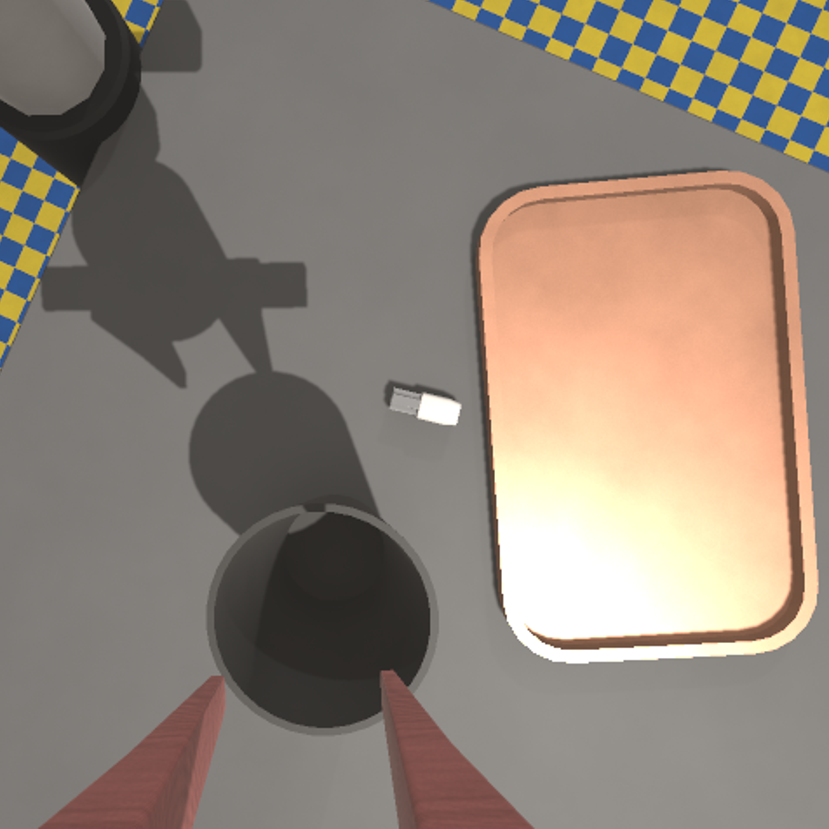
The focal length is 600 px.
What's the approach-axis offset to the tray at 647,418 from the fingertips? 16.4 cm
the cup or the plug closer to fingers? the cup
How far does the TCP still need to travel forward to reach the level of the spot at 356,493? 17.4 cm
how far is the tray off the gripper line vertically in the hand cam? up: 6.6 cm
